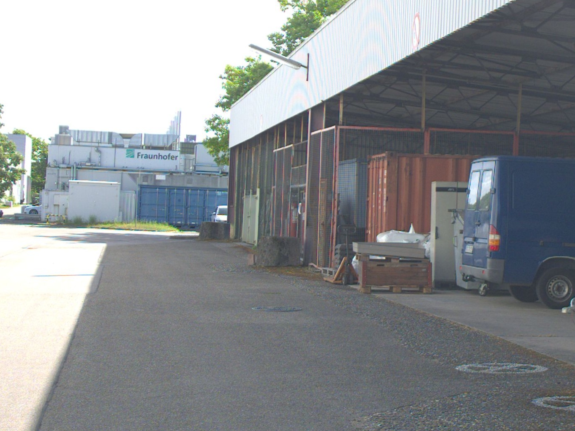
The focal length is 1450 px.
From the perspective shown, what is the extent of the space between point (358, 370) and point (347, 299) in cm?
995

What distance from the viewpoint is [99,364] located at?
1362cm

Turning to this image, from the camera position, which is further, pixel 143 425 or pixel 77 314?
pixel 77 314

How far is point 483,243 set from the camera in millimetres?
22677

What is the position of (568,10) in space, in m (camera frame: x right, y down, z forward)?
(5.24, -3.81, 27.03)

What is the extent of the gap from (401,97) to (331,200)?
40.3 ft

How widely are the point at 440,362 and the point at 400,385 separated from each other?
215 centimetres

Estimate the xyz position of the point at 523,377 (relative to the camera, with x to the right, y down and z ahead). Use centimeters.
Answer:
(212, 145, 1300)

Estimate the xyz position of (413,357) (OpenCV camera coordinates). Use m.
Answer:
(1.27, 1.43, 14.64)

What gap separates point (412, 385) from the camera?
12392mm

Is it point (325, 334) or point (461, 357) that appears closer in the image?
point (461, 357)

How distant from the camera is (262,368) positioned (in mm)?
13376

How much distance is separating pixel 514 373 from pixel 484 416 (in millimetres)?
2787

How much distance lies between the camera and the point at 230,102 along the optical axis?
72.4m

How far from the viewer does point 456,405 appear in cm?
1119

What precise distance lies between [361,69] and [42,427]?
65.7ft

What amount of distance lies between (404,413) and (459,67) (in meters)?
27.0

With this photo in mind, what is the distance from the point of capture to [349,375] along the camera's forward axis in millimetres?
12949

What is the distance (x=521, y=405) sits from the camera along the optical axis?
11.0 m

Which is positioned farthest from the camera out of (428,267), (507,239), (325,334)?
(428,267)

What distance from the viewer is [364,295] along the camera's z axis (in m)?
24.4

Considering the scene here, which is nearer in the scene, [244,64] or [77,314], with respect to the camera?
[77,314]

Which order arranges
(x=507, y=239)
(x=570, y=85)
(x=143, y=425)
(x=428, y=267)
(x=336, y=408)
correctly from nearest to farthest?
(x=143, y=425) < (x=336, y=408) < (x=507, y=239) < (x=428, y=267) < (x=570, y=85)
